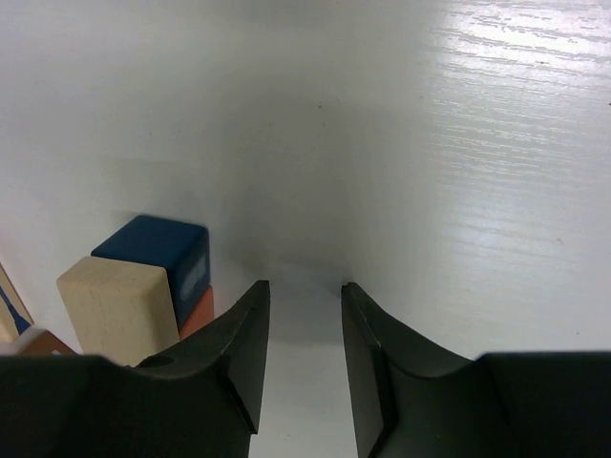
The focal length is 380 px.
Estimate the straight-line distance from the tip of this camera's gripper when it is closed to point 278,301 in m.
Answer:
0.02

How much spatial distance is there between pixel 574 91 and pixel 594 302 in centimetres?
7.8

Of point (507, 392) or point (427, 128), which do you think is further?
point (427, 128)

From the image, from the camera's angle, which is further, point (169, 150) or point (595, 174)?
point (169, 150)

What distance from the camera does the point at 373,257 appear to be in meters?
0.14

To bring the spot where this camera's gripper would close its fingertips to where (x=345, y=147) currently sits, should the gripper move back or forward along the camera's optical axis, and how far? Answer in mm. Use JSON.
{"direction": "back", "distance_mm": 26}

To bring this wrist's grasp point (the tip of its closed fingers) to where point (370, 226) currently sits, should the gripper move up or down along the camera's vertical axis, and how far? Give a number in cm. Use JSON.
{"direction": "up", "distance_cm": 2.4}

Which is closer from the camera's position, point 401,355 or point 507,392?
point 507,392

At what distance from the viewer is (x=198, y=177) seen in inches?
5.43

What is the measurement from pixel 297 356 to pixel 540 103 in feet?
0.45

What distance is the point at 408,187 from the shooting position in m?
0.13

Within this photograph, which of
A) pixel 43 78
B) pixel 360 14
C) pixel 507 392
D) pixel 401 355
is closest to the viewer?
pixel 507 392

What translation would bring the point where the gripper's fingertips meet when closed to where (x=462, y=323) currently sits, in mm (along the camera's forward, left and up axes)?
(1, -63, -15)

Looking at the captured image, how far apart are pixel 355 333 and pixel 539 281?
77 mm

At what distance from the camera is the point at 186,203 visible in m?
0.14

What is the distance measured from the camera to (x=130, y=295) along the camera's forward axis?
0.11 m

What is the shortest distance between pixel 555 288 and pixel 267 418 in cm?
15.4

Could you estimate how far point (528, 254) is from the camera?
5.14 inches

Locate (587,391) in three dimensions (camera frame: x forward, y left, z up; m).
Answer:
(0.032, -0.024, -0.014)

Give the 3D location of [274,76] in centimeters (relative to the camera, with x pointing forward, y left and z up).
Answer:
(11.6, 1.2, 4.9)

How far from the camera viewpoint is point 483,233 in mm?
130

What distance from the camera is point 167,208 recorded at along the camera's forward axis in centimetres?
14.7

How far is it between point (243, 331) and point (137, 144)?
0.08m

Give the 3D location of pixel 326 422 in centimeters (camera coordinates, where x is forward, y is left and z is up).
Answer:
(19.6, -0.7, -9.9)

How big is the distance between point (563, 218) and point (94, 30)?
0.16 m

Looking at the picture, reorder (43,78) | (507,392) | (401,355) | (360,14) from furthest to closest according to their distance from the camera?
(43,78) > (360,14) > (401,355) > (507,392)

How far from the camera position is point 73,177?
0.15 metres
